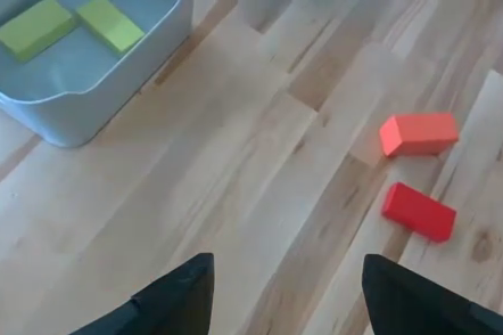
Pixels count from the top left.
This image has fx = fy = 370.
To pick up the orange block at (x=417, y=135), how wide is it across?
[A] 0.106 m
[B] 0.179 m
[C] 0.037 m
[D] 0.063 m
[C]
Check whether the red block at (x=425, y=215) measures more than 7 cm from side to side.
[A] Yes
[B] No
[B]
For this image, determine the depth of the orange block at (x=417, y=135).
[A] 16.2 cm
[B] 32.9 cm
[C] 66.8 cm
[B]
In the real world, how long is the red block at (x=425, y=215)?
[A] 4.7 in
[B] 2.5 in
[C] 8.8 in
[B]
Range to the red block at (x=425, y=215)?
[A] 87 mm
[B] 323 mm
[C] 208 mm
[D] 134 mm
[B]
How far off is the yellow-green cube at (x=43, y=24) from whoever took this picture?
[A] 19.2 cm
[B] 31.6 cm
[B]
